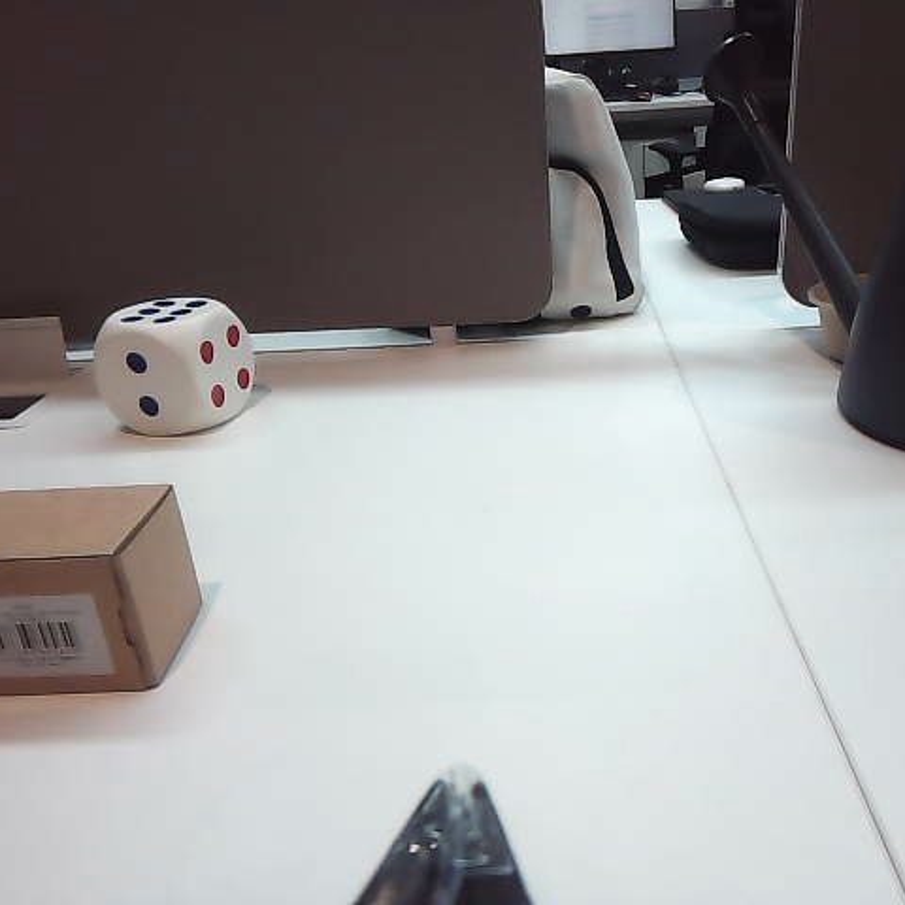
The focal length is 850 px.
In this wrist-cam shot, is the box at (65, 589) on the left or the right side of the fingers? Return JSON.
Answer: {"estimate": "left"}
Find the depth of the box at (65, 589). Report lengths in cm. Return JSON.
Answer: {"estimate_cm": 34.9}
